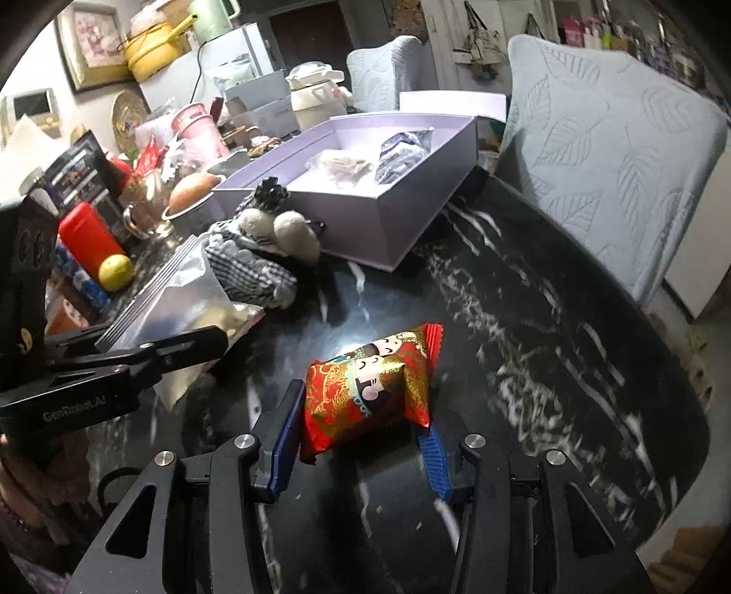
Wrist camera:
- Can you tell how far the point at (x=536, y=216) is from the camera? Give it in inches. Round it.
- approx. 8 in
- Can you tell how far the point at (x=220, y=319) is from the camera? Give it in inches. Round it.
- approx. 6 in
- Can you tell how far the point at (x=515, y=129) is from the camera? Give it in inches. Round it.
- approx. 16 in
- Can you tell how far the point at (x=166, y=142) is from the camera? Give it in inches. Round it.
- approx. 18 in
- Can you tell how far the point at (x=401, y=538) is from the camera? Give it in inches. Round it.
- approx. 4 in
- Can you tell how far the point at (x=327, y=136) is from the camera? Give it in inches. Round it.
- approx. 14 in
